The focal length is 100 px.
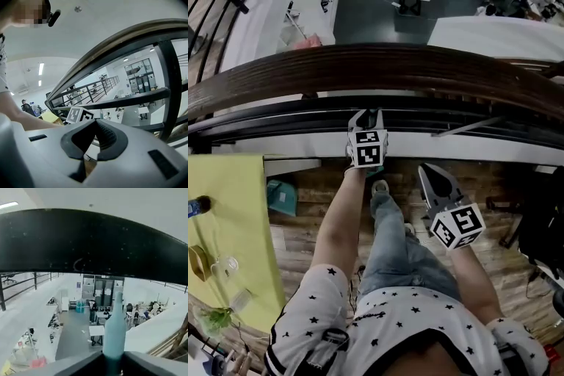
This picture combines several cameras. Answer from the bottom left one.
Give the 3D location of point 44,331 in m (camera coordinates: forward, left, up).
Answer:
(2.986, 1.666, -1.540)

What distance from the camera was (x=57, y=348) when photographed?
3815mm

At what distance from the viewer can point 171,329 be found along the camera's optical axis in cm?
198.4

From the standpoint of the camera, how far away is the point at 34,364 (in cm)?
265.4

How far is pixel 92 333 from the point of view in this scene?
153.81 inches

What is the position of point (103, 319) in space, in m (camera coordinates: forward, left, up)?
(5.192, -0.519, -1.987)

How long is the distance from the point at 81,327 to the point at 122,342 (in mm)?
5647

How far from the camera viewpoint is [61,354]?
352.1 centimetres

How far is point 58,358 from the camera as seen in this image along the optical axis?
10.968 feet

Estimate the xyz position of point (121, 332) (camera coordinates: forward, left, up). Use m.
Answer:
(0.081, -0.024, -0.045)

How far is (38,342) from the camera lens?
2972 millimetres

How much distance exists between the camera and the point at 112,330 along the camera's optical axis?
82mm

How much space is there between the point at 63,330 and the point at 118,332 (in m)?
5.60

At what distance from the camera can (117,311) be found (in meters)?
0.09
